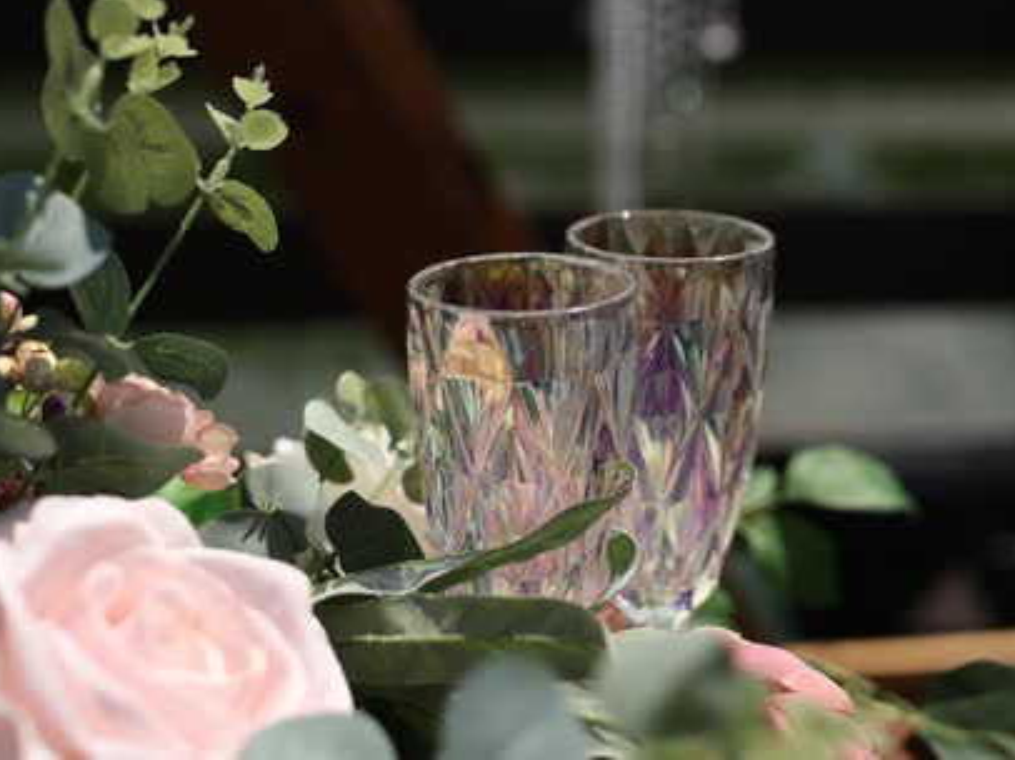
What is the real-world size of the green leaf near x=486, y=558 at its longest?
Around 98 millimetres.
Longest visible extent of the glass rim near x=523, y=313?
Around 76 millimetres.
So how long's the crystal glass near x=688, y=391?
Around 149 millimetres.
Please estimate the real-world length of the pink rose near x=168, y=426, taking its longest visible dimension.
Around 49 millimetres.
